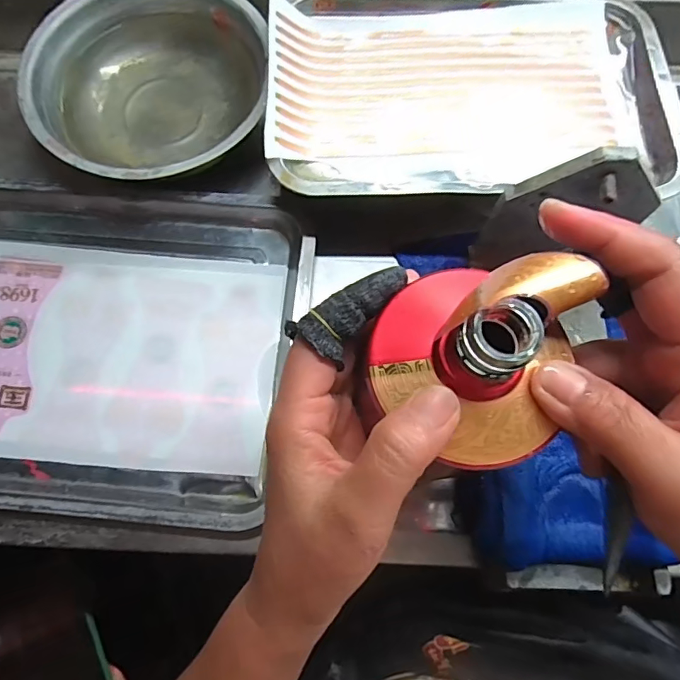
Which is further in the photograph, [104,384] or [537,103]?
[537,103]

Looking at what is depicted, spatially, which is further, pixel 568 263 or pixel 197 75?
pixel 197 75

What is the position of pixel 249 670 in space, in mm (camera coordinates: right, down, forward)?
(-39, 140, 194)

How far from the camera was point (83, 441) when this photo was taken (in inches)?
13.48

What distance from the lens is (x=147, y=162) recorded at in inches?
16.56

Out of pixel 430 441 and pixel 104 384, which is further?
pixel 104 384

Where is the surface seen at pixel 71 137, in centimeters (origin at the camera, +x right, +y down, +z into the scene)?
(-22.9, -17.2, 40.5)

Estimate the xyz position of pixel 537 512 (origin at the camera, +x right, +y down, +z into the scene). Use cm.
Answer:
(12.4, 10.9, 30.5)

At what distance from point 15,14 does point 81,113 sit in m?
0.28

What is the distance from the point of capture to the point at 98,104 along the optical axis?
1.368 ft

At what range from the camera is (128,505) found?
0.32 metres

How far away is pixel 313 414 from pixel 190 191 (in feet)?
0.92

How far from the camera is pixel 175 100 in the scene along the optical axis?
0.44 meters

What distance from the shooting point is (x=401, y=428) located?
170 mm

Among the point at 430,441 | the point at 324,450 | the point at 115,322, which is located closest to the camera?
the point at 430,441

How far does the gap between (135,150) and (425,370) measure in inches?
14.35

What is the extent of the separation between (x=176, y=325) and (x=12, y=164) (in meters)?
0.22

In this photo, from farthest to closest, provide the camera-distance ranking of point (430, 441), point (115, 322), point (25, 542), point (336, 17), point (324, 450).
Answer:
point (336, 17) → point (115, 322) → point (25, 542) → point (324, 450) → point (430, 441)

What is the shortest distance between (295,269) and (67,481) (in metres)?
0.23

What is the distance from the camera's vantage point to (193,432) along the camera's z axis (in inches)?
13.67

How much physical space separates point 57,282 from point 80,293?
23 mm

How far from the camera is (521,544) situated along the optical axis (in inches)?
11.85

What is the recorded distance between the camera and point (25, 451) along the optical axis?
33.8 centimetres
